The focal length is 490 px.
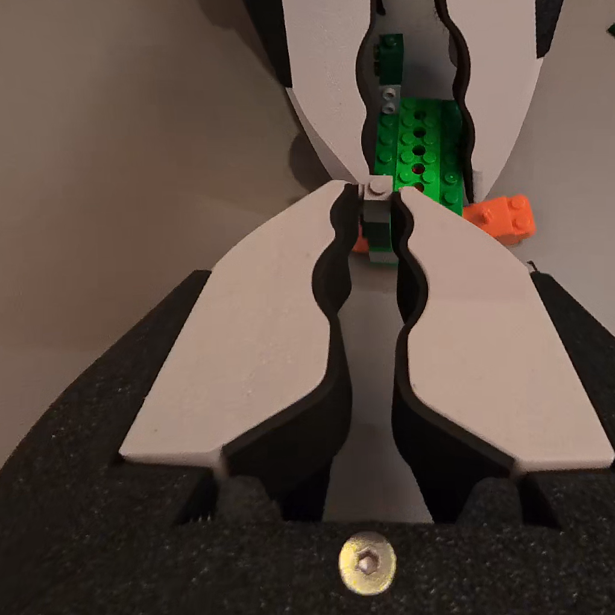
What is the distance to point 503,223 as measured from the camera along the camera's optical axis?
0.17 m

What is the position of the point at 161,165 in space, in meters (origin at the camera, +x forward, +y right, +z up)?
(0.203, -0.059, 0.061)

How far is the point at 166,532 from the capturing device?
0.207ft

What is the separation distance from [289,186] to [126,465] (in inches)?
5.68

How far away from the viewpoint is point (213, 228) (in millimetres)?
194

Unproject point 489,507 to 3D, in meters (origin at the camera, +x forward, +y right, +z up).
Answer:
(0.060, 0.022, -0.023)

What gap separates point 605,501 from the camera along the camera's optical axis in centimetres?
5.9

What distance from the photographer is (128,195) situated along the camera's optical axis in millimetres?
201

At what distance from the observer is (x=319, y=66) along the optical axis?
0.14m

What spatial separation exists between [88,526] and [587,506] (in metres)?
0.06

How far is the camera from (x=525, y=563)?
52mm

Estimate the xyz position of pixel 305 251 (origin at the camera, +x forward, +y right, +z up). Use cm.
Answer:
(10.0, 0.0, 1.3)

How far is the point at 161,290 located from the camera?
0.622 ft

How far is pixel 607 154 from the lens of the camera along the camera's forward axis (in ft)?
0.61

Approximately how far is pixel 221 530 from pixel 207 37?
0.735ft
